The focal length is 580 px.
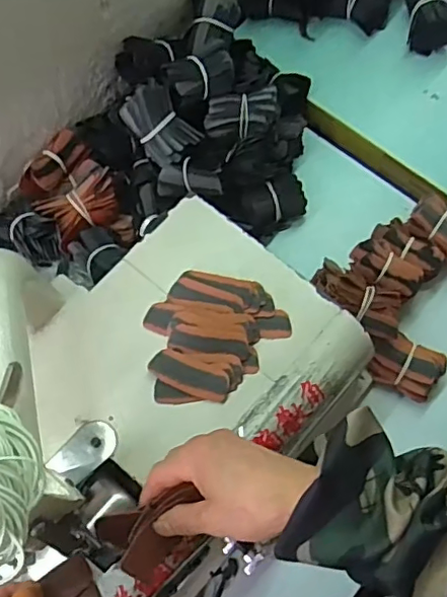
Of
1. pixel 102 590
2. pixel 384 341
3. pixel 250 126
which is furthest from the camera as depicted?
pixel 250 126

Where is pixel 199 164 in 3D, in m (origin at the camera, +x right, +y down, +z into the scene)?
(-0.025, -0.136, 0.627)

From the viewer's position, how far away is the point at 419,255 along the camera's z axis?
0.629 metres

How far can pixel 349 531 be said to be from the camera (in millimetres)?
328

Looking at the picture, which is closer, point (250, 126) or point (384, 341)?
point (384, 341)

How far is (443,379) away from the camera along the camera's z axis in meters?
0.615

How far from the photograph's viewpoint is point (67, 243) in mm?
617

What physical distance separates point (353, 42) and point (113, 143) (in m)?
0.334

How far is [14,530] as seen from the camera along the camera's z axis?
0.262 metres

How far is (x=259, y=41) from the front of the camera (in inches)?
31.05

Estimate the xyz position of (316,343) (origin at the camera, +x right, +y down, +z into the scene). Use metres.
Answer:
(0.078, 0.038, 0.486)

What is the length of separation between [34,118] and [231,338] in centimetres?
32.6

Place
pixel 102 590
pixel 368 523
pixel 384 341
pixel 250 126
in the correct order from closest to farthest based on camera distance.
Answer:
1. pixel 368 523
2. pixel 102 590
3. pixel 384 341
4. pixel 250 126

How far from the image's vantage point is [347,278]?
0.588m

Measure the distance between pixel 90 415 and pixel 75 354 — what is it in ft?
0.176

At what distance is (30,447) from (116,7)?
48.5 centimetres

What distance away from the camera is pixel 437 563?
1.061 feet

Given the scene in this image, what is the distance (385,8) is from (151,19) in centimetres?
28.6

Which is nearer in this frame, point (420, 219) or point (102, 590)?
point (102, 590)

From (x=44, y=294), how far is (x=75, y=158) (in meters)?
0.236

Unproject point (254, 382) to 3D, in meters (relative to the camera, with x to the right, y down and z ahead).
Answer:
(0.026, 0.070, 0.475)

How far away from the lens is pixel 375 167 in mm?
727
